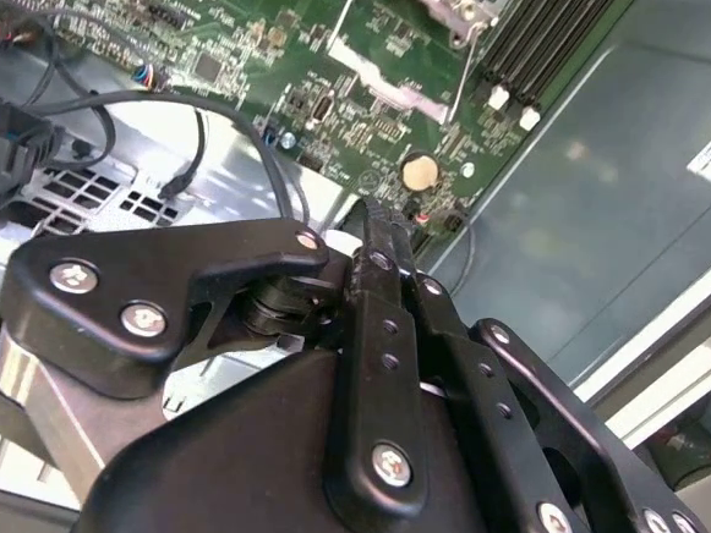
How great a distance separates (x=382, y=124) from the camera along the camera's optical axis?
258mm

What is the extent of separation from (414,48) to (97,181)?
184mm

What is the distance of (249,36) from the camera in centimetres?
23.1

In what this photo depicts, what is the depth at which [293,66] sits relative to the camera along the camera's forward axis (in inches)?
9.43

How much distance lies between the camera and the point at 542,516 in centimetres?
6.7

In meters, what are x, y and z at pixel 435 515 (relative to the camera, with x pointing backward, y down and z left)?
(-0.067, 0.034, -0.011)

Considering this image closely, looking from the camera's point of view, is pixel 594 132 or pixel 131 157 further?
pixel 131 157

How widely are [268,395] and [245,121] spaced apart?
193 mm

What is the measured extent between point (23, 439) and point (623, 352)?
0.507 ft

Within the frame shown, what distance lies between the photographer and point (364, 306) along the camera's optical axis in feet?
0.314

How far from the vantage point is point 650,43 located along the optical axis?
0.702 feet

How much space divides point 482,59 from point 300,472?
0.765 feet

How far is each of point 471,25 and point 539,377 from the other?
0.187 metres

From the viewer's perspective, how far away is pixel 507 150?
0.270 meters

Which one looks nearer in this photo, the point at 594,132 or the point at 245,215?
the point at 594,132

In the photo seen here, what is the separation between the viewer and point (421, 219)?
28.7cm

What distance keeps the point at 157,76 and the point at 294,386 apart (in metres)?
0.217

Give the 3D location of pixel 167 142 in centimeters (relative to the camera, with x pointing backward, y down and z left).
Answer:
(-26.8, -7.0, 10.6)

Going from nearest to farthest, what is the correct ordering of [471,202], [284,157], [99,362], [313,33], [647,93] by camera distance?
[99,362] → [647,93] → [313,33] → [284,157] → [471,202]

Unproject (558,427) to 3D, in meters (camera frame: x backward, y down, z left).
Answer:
(-0.102, 0.033, -0.042)

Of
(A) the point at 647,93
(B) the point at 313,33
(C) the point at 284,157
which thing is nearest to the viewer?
(A) the point at 647,93

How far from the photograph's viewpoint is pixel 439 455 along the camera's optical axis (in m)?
0.078

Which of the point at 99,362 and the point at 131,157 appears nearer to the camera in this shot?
the point at 99,362
